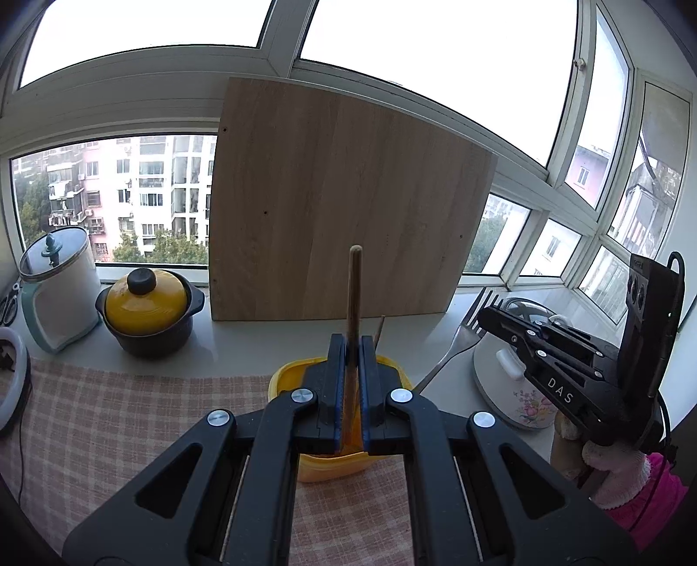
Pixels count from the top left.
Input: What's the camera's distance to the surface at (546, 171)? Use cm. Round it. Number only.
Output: 69
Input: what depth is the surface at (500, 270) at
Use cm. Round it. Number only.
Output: 91
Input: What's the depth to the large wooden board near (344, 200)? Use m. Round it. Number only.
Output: 0.43
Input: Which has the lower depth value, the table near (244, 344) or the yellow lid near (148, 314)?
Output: yellow lid
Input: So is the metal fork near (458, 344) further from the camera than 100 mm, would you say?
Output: Yes
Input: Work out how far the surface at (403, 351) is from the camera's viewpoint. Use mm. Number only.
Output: 514
